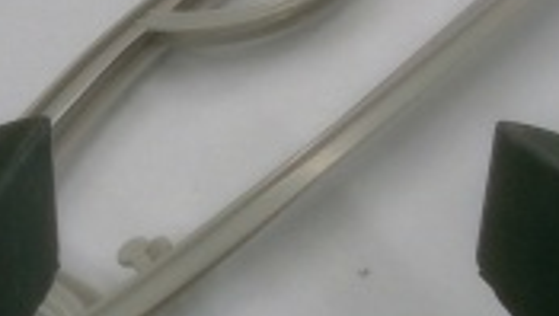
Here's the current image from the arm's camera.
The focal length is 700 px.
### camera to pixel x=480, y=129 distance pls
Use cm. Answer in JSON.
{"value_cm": 24}

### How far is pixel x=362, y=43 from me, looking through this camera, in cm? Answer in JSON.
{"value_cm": 27}

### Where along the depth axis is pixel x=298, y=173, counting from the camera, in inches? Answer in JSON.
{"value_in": 8}

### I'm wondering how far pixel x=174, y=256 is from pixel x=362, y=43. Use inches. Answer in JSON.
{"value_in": 5}

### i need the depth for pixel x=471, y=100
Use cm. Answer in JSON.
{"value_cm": 25}

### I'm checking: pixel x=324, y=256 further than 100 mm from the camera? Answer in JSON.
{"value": true}

